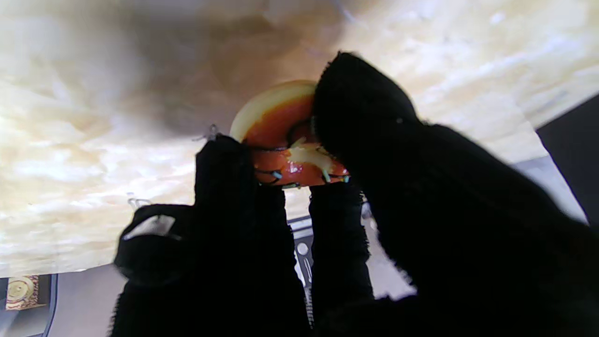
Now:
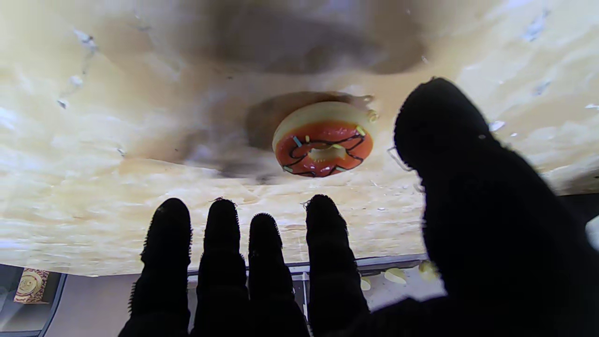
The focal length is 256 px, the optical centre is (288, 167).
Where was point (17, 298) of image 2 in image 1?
[9, 306]
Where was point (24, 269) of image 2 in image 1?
[9, 276]
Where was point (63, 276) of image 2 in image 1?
[54, 275]
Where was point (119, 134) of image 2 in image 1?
out of view
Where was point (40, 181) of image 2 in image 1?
out of view
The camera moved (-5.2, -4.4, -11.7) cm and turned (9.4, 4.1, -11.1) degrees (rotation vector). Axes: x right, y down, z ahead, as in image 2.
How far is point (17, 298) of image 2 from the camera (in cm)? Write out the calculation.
Same point in image 1: (9, 306)
Lens distortion: too large to triangulate
Depth: about 50.3 cm
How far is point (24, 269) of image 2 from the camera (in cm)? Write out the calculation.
Same point in image 1: (9, 276)
Lens distortion: too large to triangulate
Depth: about 52.0 cm
